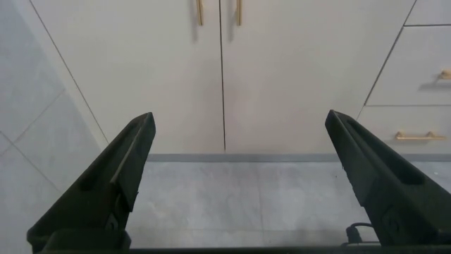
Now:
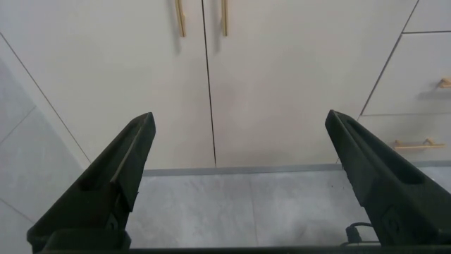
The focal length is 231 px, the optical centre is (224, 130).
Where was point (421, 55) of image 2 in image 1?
[421, 47]
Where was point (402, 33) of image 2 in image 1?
[404, 26]
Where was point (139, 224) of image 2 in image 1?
[152, 203]
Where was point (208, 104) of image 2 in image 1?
[220, 90]
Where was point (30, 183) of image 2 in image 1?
[57, 158]
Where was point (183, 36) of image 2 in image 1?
[201, 24]
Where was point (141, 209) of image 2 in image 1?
[153, 190]
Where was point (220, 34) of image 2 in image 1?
[234, 24]
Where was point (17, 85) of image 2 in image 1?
[50, 68]
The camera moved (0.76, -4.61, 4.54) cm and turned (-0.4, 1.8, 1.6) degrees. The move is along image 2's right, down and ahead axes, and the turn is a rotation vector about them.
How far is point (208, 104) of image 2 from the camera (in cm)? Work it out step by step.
Match in image 1: (220, 90)
Lens distortion: small
With the camera's turn undone = (220, 90) rotated by (0.4, -1.8, -1.6) degrees = (212, 89)
Parallax in y = 89 - 104 = -15 px
Pixels from centre = 89 - 130 = -41 px
Depth = (focal length * move down - pixels from centre * move ahead) / parallax = (231 * (-4.61) - (-41) * 4.54) / (-15) = (-1064.91 - (-186.14)) / (-15) = -878.77 / (-15) = 58.6 cm
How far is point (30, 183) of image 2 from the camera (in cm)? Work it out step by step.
Match in image 1: (57, 158)
Lens distortion: small
With the camera's turn undone = (57, 158) rotated by (0.4, -1.8, -1.6) degrees = (47, 162)
Parallax in y = 162 - 183 = -21 px
Pixels from centre = 162 - 130 = 32 px
Depth = (focal length * move down - pixels from centre * move ahead) / parallax = (231 * (-4.61) - 32 * 4.54) / (-21) = (-1064.91 - 145.28) / (-21) = -1210.19 / (-21) = 57.6 cm
